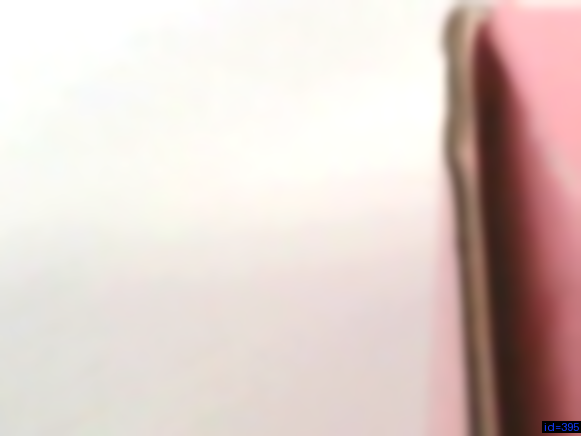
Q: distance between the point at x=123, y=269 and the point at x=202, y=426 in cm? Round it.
3

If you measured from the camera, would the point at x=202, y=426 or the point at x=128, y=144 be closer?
point at x=202, y=426

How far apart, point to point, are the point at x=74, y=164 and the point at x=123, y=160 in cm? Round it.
1

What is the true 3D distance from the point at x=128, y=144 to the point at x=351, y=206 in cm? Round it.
5

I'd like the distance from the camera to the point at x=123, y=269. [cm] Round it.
16

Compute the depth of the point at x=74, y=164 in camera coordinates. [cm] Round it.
18

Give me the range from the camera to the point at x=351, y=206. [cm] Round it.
17

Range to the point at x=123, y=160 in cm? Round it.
18

